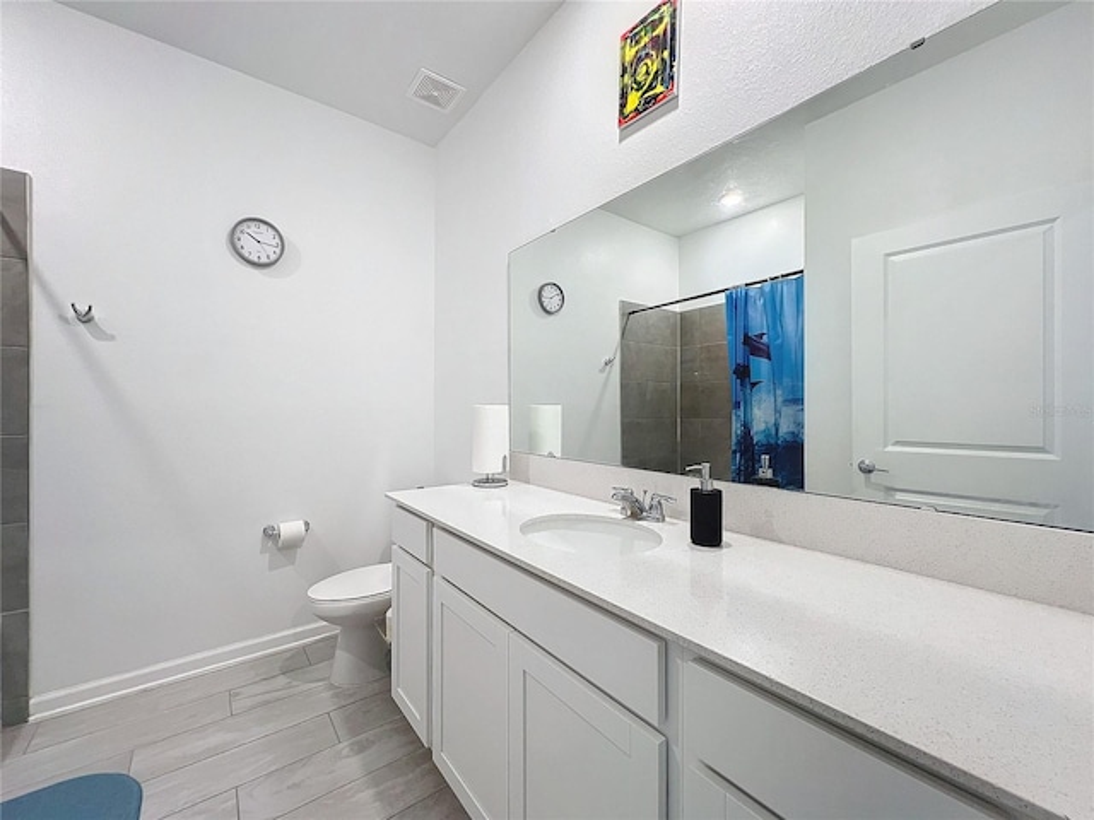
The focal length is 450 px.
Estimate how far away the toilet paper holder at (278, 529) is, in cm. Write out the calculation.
Edges: (262, 531), (310, 525)
Physical size ≈ 23.4 cm
Size in the image = sqrt((310 - 262)^2 + (531 - 525)^2) = 48 px
Depth = focal length * physical size / size in the image = 450 * 23.4 / 48 = 219.4 cm
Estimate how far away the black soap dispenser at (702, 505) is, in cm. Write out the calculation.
Edges: (703, 462), (708, 548)
Physical size ≈ 20.5 cm
Size in the image = sqrt((708 - 703)^2 + (548 - 462)^2) = 86 px
Depth = focal length * physical size / size in the image = 450 * 20.5 / 86 = 107.3 cm
